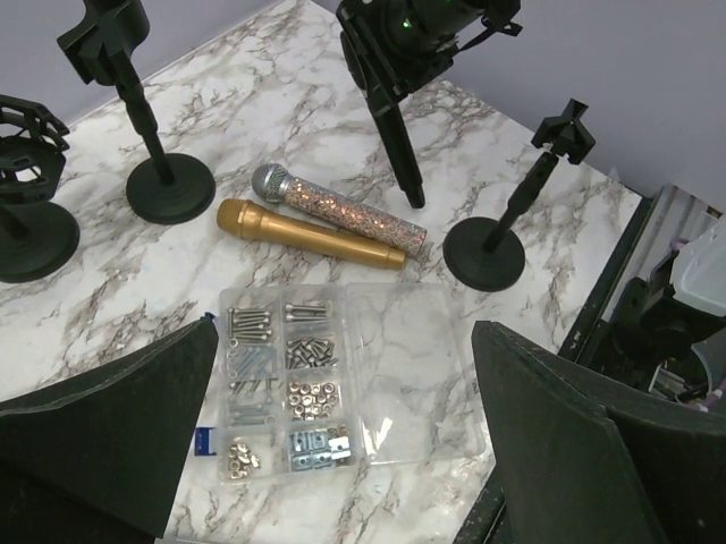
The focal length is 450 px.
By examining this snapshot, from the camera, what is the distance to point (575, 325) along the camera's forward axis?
22.31 inches

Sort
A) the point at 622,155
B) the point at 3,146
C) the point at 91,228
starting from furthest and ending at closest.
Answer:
the point at 622,155 → the point at 91,228 → the point at 3,146

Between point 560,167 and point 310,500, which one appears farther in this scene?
point 560,167

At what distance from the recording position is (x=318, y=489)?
1.451 feet

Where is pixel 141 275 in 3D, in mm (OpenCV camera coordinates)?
(-267, -2, 525)

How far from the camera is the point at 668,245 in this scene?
0.647m

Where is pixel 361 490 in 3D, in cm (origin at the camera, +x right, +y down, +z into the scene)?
(-0.5, 21.5, 44.7)

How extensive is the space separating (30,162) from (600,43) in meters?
0.706

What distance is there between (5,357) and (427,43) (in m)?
0.524

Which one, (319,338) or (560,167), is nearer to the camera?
(319,338)

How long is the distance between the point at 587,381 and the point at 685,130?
28.39 inches

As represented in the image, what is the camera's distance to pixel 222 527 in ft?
1.367

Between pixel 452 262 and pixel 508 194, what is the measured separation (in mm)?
163

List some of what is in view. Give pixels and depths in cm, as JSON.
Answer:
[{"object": "gold microphone", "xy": [313, 232], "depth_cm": 54.2}, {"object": "stand", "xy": [484, 252], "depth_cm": 58.1}]

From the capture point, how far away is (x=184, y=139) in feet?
2.060

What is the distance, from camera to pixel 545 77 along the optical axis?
2.292 ft

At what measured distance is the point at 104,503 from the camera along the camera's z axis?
0.085m

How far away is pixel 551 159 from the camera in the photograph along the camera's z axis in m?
0.428
